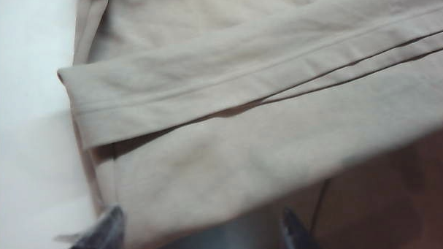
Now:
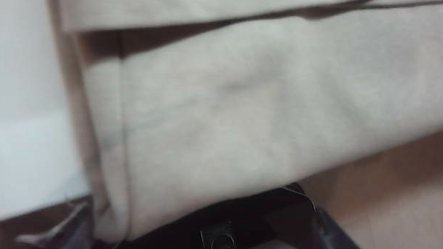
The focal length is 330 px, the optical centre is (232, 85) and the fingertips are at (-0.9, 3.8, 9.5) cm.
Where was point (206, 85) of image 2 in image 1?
[161, 165]
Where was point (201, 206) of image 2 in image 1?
[166, 236]
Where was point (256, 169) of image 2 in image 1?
[201, 212]
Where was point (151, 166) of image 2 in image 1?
[132, 212]
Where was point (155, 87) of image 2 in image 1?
[132, 170]
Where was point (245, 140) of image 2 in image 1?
[190, 195]
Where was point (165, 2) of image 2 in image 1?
[133, 125]
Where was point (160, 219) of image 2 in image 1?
[142, 244]
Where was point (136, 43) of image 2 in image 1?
[122, 148]
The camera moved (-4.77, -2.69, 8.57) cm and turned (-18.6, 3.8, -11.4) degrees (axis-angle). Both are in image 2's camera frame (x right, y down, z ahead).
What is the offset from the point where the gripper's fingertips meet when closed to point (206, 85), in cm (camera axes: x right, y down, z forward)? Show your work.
In image 1: (161, 165)
Lens distortion: small
Corrected for the turn = (161, 165) rotated by (18.6, -3.8, 11.4) degrees = (135, 40)
Disparity in x = 135 - 206 = -71 px
Pixels from centre = 135 - 232 = -97 px
Depth = (focal length · move right - pixels from centre · move ahead) / disparity = (330 · (-4.77) - (-97) · 8.57) / (-71) = (-1574.1 - (-831.29)) / (-71) = -742.81 / (-71) = 10.5 cm
Right of the camera = (x - centre x) · depth / focal length = (206 - 232) · 10.5 / 330 = -0.8 cm
Down from the camera = (y - centre y) · depth / focal length = (85 - 85) · 10.5 / 330 = 0.0 cm
From the fingertips = (right, down, depth) - fingertips = (-0.8, 0.0, 10.5) - (-0.9, 3.8, 9.5) = (0.1, -3.8, 1.0) cm
Would the fingertips close on that exact spot? no
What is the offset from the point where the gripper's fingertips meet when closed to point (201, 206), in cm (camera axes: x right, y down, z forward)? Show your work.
In image 1: (166, 236)
Lens distortion: small
Corrected for the turn = (166, 236) rotated by (18.6, -3.8, 11.4) degrees = (133, 105)
Disparity in y = 105 - 206 = -101 px
Pixels from centre = 105 - 85 = 20 px
Depth = (focal length · move down - pixels from centre · move ahead) / disparity = (330 · (-2.69) - 20 · 8.57) / (-101) = (-887.7 - 171.4) / (-101) = -1059.1 / (-101) = 10.5 cm
Right of the camera = (x - centre x) · depth / focal length = (201 - 232) · 10.5 / 330 = -1.0 cm
Down from the camera = (y - centre y) · depth / focal length = (206 - 85) · 10.5 / 330 = 3.9 cm
From the fingertips = (right, down, depth) - fingertips = (-1.0, 3.9, 10.5) - (-0.9, 3.8, 9.5) = (-0.1, 0.1, 1.0) cm
Would the fingertips close on that exact spot? maybe
